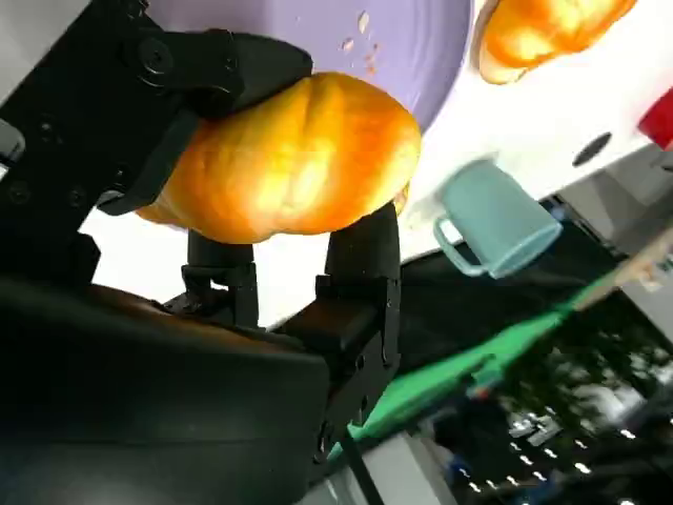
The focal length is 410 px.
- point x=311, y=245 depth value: 0.37 m
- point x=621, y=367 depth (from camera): 3.30 m
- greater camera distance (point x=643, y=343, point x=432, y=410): Point x=643, y=343
